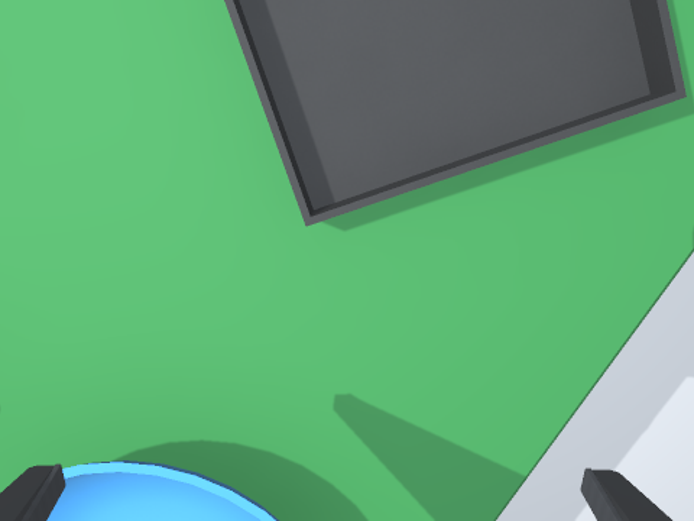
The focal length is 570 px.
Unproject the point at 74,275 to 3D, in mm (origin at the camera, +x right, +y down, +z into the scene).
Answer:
(-83, 5, 167)

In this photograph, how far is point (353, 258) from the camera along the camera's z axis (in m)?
0.165

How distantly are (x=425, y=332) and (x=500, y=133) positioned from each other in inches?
2.35

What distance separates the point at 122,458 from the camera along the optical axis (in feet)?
0.595

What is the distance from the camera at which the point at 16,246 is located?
0.540 feet

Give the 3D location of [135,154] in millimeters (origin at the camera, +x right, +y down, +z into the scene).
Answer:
(-60, -30, 158)

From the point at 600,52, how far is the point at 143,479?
0.177 meters

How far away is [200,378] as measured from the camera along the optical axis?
17.4 cm

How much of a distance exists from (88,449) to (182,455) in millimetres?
31

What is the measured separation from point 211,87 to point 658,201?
126mm

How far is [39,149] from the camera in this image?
15.8cm

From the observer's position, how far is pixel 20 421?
0.179m

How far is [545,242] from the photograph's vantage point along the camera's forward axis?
0.163 metres

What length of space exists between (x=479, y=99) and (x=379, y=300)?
6.2cm

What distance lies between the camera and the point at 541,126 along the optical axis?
152mm

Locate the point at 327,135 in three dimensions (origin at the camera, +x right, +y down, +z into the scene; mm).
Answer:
(-5, -34, 153)

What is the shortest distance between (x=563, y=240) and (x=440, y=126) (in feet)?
0.157

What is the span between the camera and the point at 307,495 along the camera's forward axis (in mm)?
183
